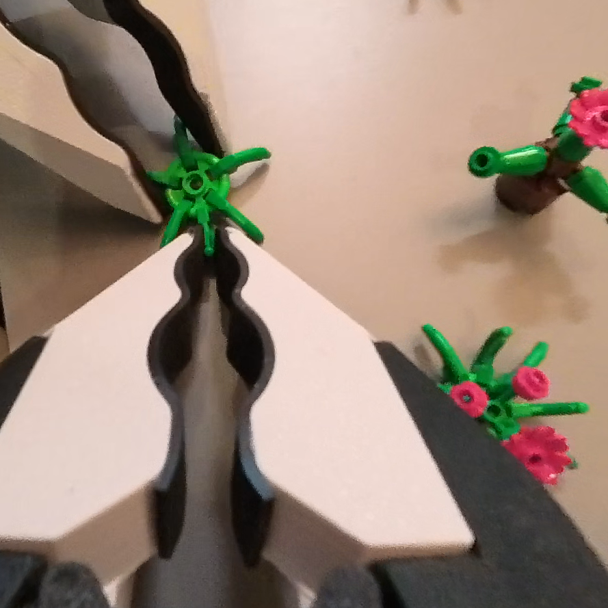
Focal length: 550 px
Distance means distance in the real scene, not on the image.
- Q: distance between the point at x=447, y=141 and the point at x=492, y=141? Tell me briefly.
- The distance is about 0.5 in.
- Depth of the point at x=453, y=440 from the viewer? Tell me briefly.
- The depth is 3.2 in.
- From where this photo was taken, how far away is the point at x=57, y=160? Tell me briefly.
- 4.8 in or so.
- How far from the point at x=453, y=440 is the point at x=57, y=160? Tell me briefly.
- I'd say 4.1 in.
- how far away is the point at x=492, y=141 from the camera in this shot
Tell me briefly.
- The point at x=492, y=141 sits about 6.7 in away.
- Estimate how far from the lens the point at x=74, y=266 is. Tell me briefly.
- It's 5.8 in away.
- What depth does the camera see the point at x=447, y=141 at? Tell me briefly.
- Estimated at 6.6 in.
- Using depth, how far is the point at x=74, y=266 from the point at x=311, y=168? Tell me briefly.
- I'd say 2.9 in.
